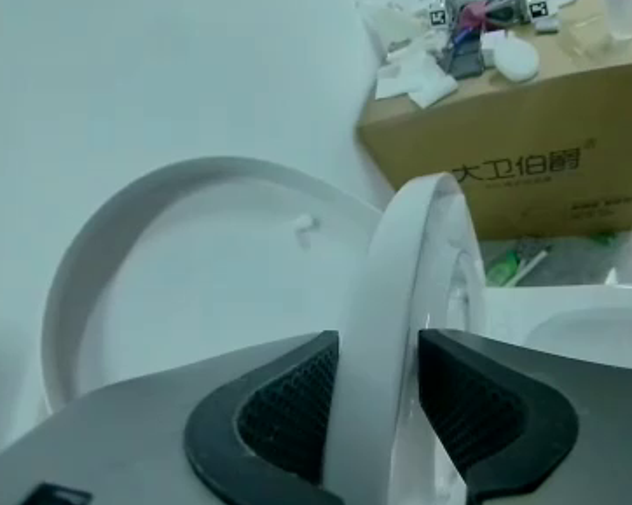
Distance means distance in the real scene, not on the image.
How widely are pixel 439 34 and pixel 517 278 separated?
0.84m

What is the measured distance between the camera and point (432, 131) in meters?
0.54

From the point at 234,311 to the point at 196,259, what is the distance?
0.06 metres

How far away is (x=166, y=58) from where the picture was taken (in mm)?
319

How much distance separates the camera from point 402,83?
599mm

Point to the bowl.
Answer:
[622, 332]

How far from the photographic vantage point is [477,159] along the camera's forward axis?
555 millimetres

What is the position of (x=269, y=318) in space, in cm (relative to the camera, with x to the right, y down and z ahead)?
(-4.5, 6.4, 25.9)

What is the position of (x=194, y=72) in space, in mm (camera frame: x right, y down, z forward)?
(-207, -272, 354)

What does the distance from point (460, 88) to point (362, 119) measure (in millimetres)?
270

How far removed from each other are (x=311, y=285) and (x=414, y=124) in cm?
48.7

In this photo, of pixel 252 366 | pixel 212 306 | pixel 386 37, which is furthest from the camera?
pixel 386 37

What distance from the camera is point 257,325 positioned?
0.824 ft

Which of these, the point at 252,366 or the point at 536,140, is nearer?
the point at 252,366

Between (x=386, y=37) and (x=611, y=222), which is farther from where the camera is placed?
(x=386, y=37)

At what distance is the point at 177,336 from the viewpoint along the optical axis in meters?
0.21

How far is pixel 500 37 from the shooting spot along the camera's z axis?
0.40 meters

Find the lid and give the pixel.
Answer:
[185,266]

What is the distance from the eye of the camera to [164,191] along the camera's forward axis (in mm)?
199
